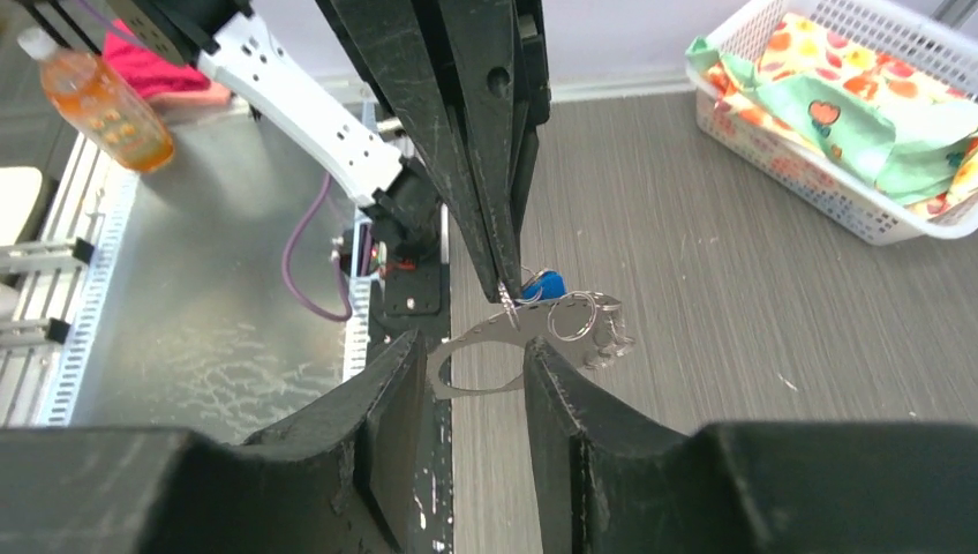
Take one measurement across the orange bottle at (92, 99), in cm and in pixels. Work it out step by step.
True size ≈ 8.5 cm
Opposite edges: (69, 122), (118, 75)
Size in the image = sqrt((118 - 69)^2 + (122 - 75)^2) = 68 px
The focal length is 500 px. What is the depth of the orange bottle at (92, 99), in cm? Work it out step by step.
Depth = focal length * true size / size in the image = 500 * 8.5 / 68 = 62.5 cm
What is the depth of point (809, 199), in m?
0.616
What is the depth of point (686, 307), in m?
0.589
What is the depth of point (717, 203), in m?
0.639
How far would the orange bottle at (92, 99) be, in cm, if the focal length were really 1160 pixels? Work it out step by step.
Depth = focal length * true size / size in the image = 1160 * 8.5 / 68 = 145.0 cm
